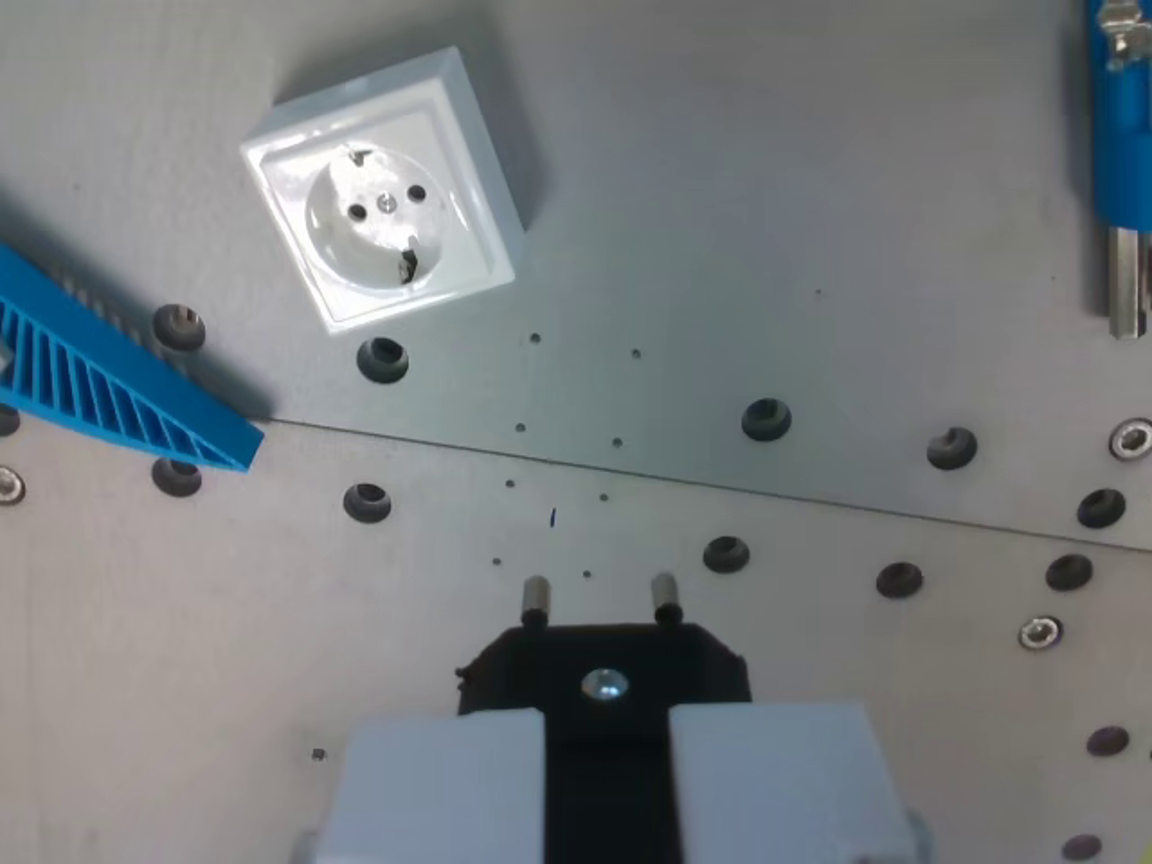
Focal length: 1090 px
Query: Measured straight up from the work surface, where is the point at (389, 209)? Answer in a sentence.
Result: Its height is 3.4 centimeters.
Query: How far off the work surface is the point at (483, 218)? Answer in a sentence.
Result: Its height is 4.8 centimeters.
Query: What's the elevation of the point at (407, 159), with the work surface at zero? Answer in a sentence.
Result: Its height is 4.5 centimeters.
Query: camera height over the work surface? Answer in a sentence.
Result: It's 35.3 centimeters up.
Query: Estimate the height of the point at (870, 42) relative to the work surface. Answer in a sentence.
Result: Its height is 0.0 centimeters.
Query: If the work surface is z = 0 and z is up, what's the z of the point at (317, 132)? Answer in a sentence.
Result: Its height is 4.8 centimeters.
